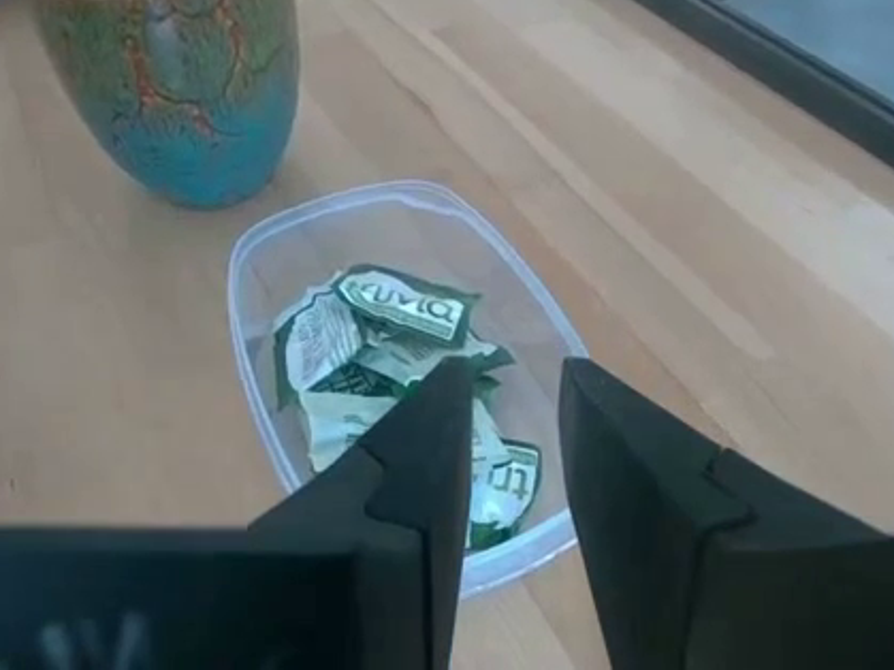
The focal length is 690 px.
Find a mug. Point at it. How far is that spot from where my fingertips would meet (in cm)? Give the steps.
Where the fingertips would meet: at (520, 403), depth: about 10.9 cm
Mug: at (158, 41), depth: about 23.7 cm
Forward = object depth - fingertip depth = 23.7 - 10.9 = 12.8 cm
Right of the fingertips: about -11.2 cm
Down from the fingertips: about -10.3 cm
Total distance = sqrt(forward^2 + right^2 + down^2) = sqrt(12.8^2 + (-11.2)^2 + (-10.3)^2) = 19.9 cm
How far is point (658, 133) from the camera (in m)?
0.38
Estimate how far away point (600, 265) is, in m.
0.31
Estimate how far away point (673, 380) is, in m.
0.27
